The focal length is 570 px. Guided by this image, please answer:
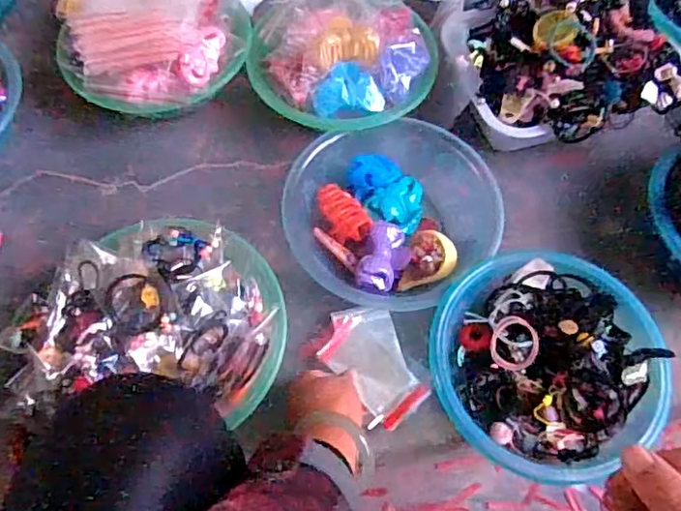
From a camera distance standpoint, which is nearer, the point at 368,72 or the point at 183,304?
the point at 183,304

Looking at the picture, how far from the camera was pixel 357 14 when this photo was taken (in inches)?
28.40

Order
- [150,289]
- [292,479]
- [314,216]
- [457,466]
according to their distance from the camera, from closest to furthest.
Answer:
1. [292,479]
2. [150,289]
3. [314,216]
4. [457,466]

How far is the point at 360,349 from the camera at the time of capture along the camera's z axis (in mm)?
617

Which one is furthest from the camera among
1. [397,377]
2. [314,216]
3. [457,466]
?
[457,466]

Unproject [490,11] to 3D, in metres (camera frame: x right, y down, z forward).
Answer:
(0.193, -0.313, 0.727)

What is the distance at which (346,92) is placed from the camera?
67.6 centimetres

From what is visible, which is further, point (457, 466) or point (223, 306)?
point (457, 466)

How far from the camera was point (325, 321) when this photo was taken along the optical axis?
24.91 inches

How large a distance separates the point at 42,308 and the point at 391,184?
1.294 feet

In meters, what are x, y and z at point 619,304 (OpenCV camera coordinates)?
(0.278, 0.049, 0.566)

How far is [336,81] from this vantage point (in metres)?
0.68

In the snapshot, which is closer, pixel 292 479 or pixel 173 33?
pixel 292 479

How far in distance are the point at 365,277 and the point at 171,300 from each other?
209 mm

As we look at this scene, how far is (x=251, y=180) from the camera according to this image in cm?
70.8

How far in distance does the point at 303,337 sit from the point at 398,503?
26.8 cm

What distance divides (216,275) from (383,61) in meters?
0.33

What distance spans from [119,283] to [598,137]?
573mm

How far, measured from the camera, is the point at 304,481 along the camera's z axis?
381 millimetres

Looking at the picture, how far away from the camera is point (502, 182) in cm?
73.1

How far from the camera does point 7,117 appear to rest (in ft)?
2.24

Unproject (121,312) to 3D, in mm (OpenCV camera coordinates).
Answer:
(-200, 52, 518)

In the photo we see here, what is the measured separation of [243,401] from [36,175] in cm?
40.0
